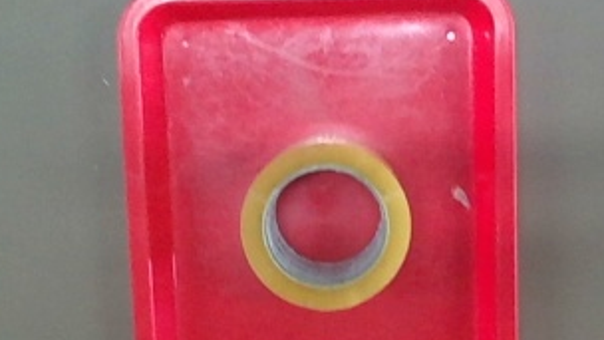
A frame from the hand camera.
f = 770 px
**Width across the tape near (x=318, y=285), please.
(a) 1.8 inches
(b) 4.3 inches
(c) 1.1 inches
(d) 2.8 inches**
(b) 4.3 inches

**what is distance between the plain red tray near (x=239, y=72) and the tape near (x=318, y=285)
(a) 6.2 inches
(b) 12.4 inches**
(a) 6.2 inches

